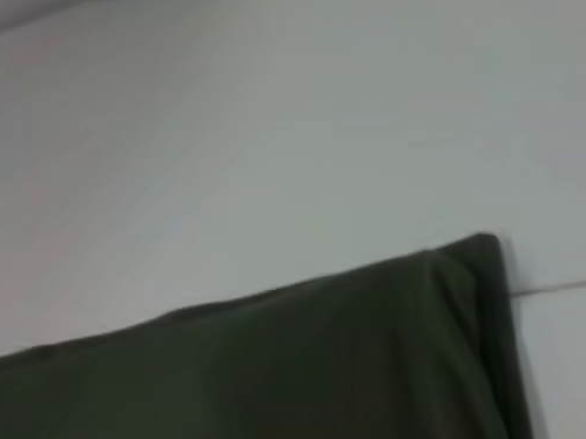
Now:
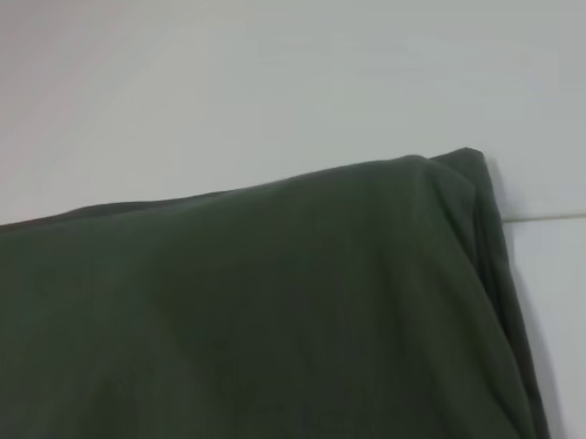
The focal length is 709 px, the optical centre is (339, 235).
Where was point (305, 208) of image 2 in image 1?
[338, 305]
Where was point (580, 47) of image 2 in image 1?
[585, 113]
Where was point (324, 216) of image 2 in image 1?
[354, 311]
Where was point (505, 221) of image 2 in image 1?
[515, 295]
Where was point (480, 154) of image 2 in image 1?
[493, 237]
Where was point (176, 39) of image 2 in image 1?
[237, 145]
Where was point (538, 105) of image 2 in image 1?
[545, 177]
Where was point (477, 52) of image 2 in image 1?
[491, 128]
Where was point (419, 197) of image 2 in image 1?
[430, 289]
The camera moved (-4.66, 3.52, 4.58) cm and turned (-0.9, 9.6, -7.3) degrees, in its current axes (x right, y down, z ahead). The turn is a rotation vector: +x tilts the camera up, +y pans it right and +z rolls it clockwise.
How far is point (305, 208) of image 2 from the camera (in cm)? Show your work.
Match in image 1: (338, 305)
Lens distortion: small
Corrected for the turn = (338, 305) rotated by (0.9, -9.6, 7.3) degrees = (210, 286)
Parallax in x = 210 - 305 = -95 px
Pixels from centre = 210 - 339 = -129 px
Depth = (focal length * move right - pixels from centre * move ahead) / parallax = (709 * (-4.66) - (-129) * 4.58) / (-95) = (-3303.94 - (-590.82)) / (-95) = -2713.12 / (-95) = 28.6 cm
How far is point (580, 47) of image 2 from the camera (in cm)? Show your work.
Match in image 1: (585, 113)
Lens distortion: small
Corrected for the turn = (585, 113) rotated by (0.9, -9.6, 7.3) degrees = (472, 131)
Parallax in x = 472 - 580 = -108 px
Pixels from centre = 472 - 339 = 133 px
Depth = (focal length * move right - pixels from centre * move ahead) / parallax = (709 * (-4.66) - 133 * 4.58) / (-108) = (-3303.94 - 609.14) / (-108) = -3913.08 / (-108) = 36.2 cm
